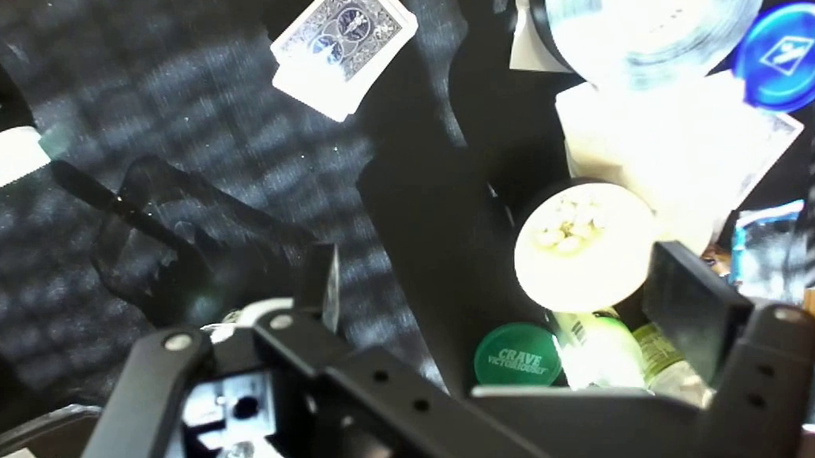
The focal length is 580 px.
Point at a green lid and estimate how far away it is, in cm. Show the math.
Pixel: (518, 358)
Edges: (475, 353), (558, 355)
Apparent size = √((558 - 475)² + (355 - 353)²) = 83 px
Actual size ≈ 8.2 cm
Depth = focal length · actual size / apparent size = 580 · 8.2 / 83 = 57.3 cm
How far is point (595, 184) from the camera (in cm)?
44.1
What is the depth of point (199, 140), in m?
0.48
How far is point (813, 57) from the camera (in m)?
0.47
